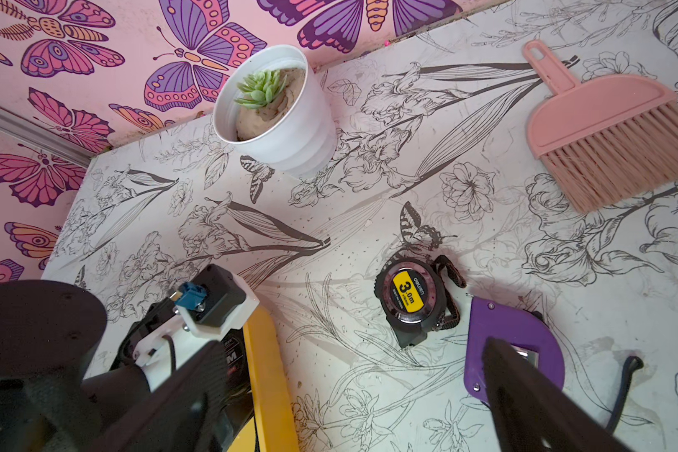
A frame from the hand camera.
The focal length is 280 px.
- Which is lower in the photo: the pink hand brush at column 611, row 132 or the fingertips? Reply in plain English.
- In the photo, the fingertips appear lower than the pink hand brush at column 611, row 132.
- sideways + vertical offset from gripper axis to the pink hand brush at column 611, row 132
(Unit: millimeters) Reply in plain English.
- The move is 236mm to the right and 20mm up.
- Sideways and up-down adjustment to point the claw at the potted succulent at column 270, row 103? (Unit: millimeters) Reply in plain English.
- Correction is 97mm to the left and 33mm up.
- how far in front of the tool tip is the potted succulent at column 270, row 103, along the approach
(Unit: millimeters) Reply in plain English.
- It's 265mm.
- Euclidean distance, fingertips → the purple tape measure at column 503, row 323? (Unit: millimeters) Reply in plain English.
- I'd put it at 177mm.
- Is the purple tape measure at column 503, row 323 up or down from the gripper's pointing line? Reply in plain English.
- For pointing at the purple tape measure at column 503, row 323, the required vertical shift in gripper coordinates is down.
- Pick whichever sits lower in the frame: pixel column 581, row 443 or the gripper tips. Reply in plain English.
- Pixel column 581, row 443 is lower in the frame.
